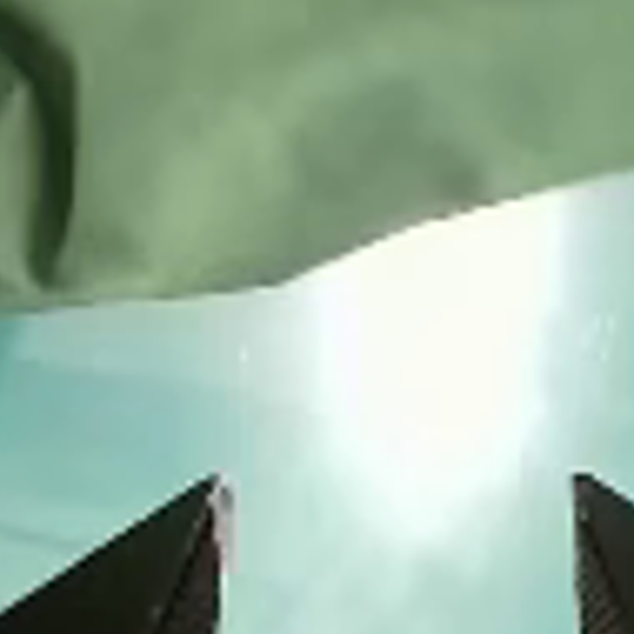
Pick the nearer of the spot at pixel (x=16, y=497) and the spot at pixel (x=550, y=403).
The spot at pixel (x=550, y=403)
Estimate how far from the lens the spot at pixel (x=303, y=337) is. Give it in inches.
Approximately 11.8 inches
Find out if the spot at pixel (x=263, y=410) is farther than 22 inches from the camera
(yes/no)
No
What is the depth value of the spot at pixel (x=577, y=203) in inches?
Approximately 10.7 inches
i need the depth for the spot at pixel (x=256, y=537)
Give it in inches.
Approximately 12.5 inches
8 inches: is the spot at pixel (x=43, y=317) farther than that from the camera? (yes/no)
Yes
Measure the spot at pixel (x=256, y=537) to the spot at pixel (x=16, y=497), straight line. Give it in inches.
Approximately 2.3 inches
